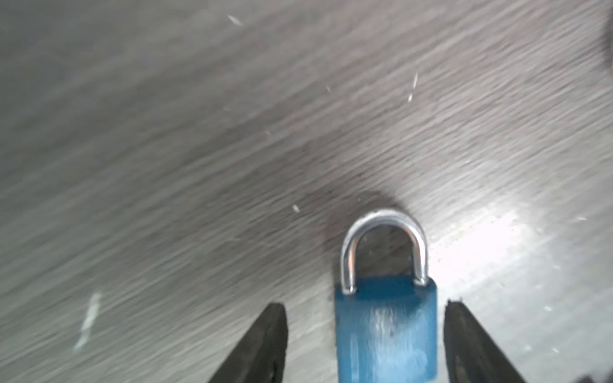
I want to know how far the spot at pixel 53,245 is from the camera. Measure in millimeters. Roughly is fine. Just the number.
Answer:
125
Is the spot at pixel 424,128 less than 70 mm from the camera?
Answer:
no
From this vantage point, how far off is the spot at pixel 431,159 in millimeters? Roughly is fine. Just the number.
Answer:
105
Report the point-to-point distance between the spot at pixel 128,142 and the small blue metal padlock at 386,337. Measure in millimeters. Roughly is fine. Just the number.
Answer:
109
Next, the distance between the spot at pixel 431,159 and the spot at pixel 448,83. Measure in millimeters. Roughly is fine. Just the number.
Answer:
27
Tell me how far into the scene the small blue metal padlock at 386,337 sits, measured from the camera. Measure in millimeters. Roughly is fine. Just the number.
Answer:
109
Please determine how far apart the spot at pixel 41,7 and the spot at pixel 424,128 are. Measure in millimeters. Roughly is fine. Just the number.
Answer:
128
